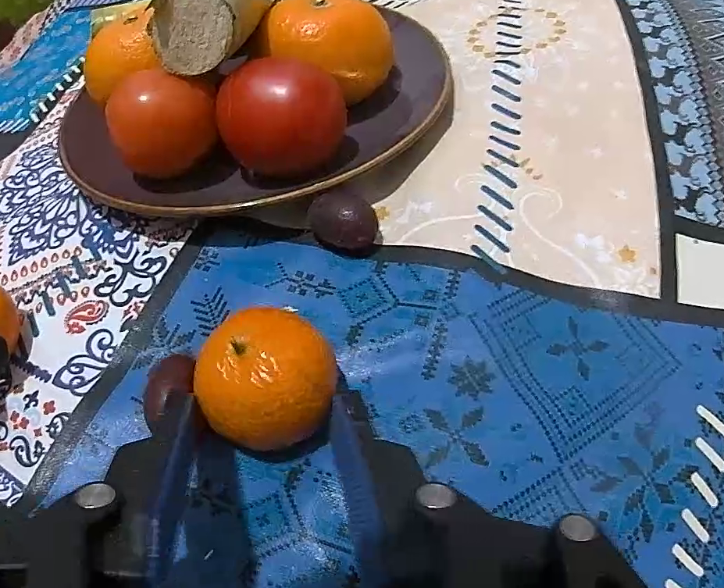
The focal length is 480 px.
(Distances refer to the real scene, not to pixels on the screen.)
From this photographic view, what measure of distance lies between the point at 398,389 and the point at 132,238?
0.385 ft

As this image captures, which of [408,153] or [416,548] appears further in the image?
[408,153]

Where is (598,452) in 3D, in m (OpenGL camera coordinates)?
(0.068, -0.043, -0.117)

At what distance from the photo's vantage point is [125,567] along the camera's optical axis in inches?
2.28

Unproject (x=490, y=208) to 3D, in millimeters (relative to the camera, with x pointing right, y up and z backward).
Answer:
(47, 30, -168)

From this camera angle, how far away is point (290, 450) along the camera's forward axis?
0.407 feet

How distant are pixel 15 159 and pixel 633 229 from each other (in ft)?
0.999

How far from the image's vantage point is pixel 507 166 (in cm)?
17.7

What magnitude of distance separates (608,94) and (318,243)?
0.142 m

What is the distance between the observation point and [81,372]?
0.137 meters

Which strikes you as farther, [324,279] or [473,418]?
[324,279]

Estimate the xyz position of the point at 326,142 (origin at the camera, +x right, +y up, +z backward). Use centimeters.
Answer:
(-1.1, 5.3, -16.3)

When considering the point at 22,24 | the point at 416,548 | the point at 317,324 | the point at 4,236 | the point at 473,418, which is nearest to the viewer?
the point at 416,548

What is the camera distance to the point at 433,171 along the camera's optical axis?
0.594 feet

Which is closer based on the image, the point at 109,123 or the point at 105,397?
the point at 105,397

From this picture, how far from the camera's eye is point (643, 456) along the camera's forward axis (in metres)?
0.114

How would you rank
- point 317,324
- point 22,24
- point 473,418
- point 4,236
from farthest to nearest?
point 22,24
point 4,236
point 317,324
point 473,418

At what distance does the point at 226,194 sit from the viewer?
0.174 meters

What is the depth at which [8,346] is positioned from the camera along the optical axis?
124 millimetres

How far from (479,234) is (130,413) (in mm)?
128

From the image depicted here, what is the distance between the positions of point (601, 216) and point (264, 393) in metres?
0.130

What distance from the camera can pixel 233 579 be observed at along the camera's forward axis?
0.342 feet

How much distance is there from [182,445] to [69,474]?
0.058 m
